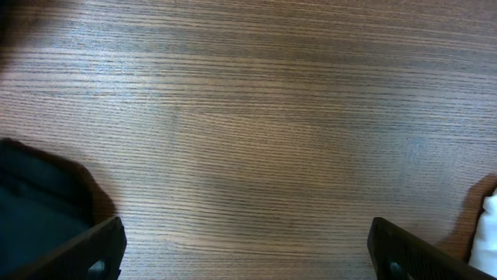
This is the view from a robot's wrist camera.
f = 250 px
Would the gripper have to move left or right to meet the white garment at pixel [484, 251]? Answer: right
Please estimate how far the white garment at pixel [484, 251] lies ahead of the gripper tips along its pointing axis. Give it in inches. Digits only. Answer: 2.6
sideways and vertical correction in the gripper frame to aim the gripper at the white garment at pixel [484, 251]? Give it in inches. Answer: 7.2 right; 3.6 down
